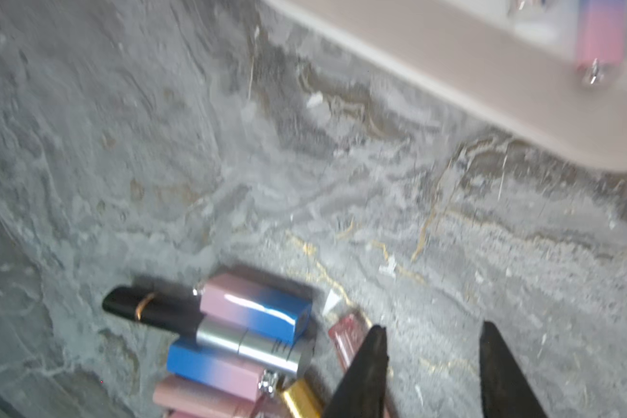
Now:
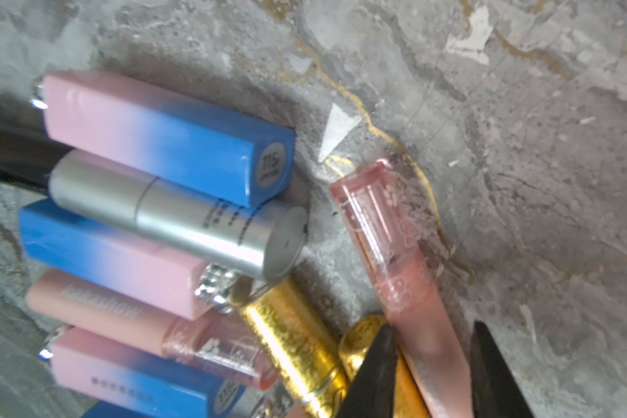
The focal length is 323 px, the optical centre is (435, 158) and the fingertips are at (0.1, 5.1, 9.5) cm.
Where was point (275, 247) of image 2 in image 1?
[302, 361]
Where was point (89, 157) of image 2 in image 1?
[216, 319]
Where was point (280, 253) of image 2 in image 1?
[303, 364]
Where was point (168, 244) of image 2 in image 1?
[249, 361]
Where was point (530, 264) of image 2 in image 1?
[417, 364]
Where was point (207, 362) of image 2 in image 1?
out of view
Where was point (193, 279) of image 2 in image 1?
[259, 379]
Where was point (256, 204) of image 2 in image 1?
[294, 339]
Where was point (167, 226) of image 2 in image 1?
[253, 353]
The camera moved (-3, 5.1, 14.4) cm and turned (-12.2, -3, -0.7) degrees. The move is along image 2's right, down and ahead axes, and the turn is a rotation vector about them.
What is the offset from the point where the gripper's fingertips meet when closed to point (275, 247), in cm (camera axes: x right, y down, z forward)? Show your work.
In image 1: (302, 361)
Lens distortion: small
With the camera's turn undone = (302, 361) rotated by (12.2, 3, 0.7) degrees = (331, 271)
Parallax in x = 331 − 275 = 56 px
Pixels from centre = 331 − 435 = -104 px
Depth = (focal length × move right − pixels from centre × move ahead) / parallax = (323 × (-3) − (-104) × 14.4) / 56 = (-969 − (-1497.6)) / 56 = 528.6 / 56 = 9.4 cm
Right of the camera ≈ -4.7 cm
Down from the camera ≈ 2.4 cm
From the fingertips = (right, down, depth) − fingertips = (-4.7, 2.4, 9.4) − (0.1, 5.1, 9.5) = (-4.8, -2.7, -0.1) cm
If I closed now, would that point be between the fingertips? no
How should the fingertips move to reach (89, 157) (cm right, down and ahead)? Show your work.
In image 1: (216, 319)
Lens distortion: small
With the camera's turn undone = (216, 319) rotated by (12.2, 3, 0.7) degrees = (253, 234)
Parallax in x = 253 − 89 = 164 px
Pixels from centre = 253 − 435 = -182 px
Depth = (focal length × move right − pixels from centre × move ahead) / parallax = (323 × (-3) − (-182) × 14.4) / 164 = (-969 − (-2620.8)) / 164 = 1651.8 / 164 = 10.1 cm
Right of the camera = (x − centre x) × depth / focal length = (89 − 435) × 10.1 / 323 = -10.8 cm
Down from the camera = (y − centre y) × depth / focal length = (157 − 158) × 10.1 / 323 = 0.0 cm
From the fingertips = (right, down, depth) − fingertips = (-10.8, 0.0, 10.1) − (0.1, 5.1, 9.5) = (-10.9, -5.1, 0.6) cm
If I closed now, would that point be between the fingertips? no
